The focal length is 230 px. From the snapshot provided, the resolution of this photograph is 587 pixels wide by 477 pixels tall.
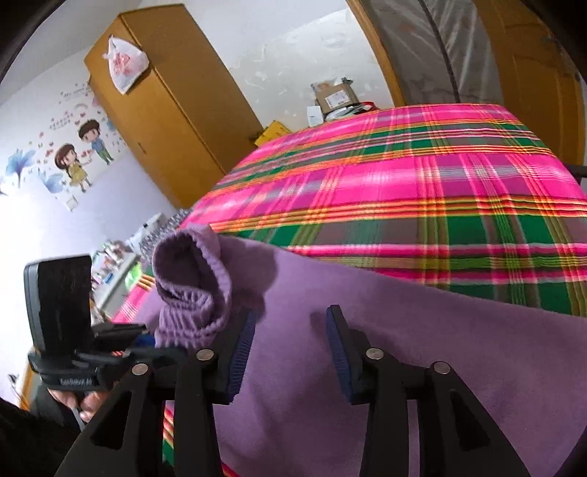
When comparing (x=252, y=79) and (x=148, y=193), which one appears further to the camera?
(x=148, y=193)

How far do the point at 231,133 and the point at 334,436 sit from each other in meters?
1.518

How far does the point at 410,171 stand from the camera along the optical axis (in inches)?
9.67

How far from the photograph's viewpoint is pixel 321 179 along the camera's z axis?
32.7 centimetres

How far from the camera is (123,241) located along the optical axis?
1388 millimetres

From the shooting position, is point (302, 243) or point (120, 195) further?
point (120, 195)

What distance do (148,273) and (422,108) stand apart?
73.2cm

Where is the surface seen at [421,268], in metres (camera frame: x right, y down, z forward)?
(0.100, 0.013, 0.157)

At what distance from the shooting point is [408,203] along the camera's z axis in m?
0.211

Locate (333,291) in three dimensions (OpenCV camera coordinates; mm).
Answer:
(30, 29, 162)

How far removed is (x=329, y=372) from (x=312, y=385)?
0.046 feet

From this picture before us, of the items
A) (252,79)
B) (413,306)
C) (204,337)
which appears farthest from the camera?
(252,79)

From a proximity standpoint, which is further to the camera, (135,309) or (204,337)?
(135,309)

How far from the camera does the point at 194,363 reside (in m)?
0.070

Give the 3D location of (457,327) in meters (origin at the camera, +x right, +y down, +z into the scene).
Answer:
(0.098, 0.045, 0.102)

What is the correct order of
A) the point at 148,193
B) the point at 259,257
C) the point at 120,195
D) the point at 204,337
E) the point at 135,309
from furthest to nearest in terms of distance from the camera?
the point at 148,193 → the point at 120,195 → the point at 135,309 → the point at 259,257 → the point at 204,337

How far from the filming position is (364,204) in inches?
9.55

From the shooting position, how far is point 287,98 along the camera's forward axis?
125.6cm

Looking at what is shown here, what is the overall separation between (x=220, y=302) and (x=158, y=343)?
0.218 ft

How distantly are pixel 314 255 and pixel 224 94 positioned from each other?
4.919 feet

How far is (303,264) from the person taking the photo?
0.625 feet

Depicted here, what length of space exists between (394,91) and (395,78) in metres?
0.081

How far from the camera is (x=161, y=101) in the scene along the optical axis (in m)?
0.888
